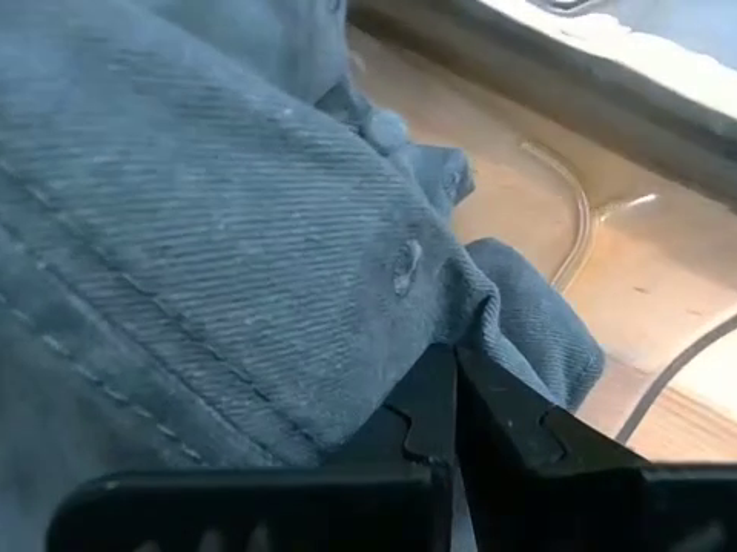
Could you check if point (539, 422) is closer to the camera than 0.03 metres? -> no
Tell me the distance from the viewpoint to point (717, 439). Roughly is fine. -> ~0.17 metres
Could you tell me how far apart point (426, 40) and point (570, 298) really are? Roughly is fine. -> ~0.11 metres
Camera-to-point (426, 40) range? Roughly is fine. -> ~0.18 metres
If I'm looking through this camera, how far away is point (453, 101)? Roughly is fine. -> ~0.18 metres
